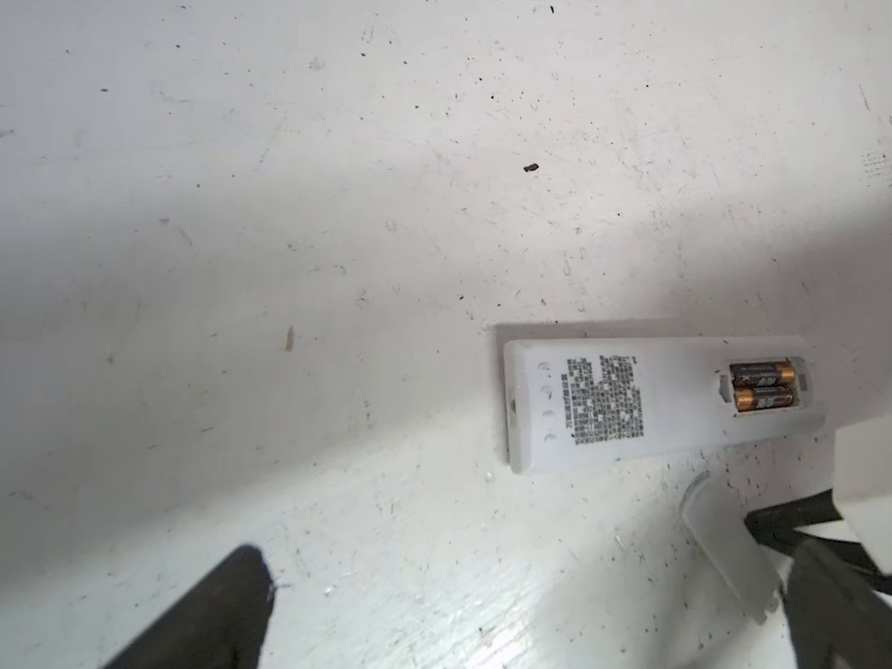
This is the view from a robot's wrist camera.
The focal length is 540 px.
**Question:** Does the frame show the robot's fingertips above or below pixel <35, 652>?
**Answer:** Above.

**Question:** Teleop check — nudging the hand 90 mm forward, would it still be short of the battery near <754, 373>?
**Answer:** Yes.

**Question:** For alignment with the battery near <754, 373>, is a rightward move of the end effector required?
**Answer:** Yes.

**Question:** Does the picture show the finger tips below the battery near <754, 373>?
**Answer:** Yes.

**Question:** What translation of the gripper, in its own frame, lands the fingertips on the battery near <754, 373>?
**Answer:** Right: 117 mm, down: 80 mm, forward: 154 mm.

